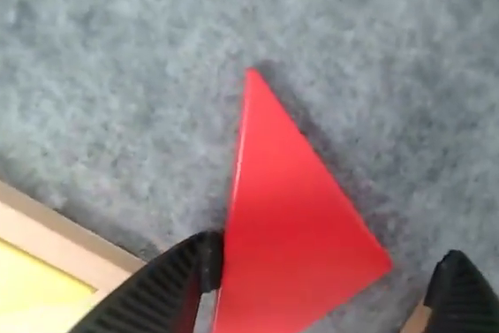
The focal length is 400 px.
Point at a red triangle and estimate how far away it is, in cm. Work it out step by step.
Pixel: (303, 252)
Endpoints: (226, 228), (382, 249)
Size in the image = √((382 - 226)² + (249 - 228)²) = 157 px
True size ≈ 4.5 cm
Depth = focal length × true size / size in the image = 400 × 4.5 / 157 = 11.5 cm
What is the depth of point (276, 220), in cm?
11.0
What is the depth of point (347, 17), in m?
0.101
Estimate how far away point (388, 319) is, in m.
0.129
